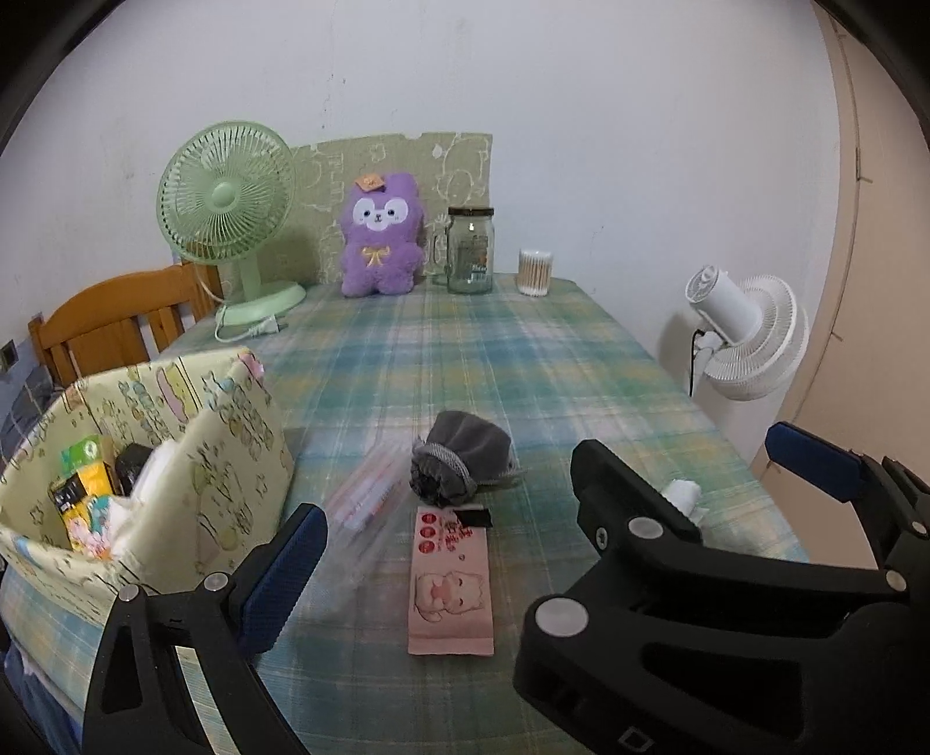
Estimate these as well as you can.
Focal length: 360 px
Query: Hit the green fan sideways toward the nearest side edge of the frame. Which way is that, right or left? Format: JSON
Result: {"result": "left"}
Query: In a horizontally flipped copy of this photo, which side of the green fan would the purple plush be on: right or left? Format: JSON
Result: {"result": "left"}
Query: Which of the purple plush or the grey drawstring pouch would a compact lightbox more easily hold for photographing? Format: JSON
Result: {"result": "the grey drawstring pouch"}
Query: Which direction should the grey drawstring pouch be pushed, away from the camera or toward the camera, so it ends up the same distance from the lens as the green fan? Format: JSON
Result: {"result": "away from the camera"}
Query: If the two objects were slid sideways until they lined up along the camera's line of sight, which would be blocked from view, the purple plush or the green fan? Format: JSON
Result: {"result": "the purple plush"}
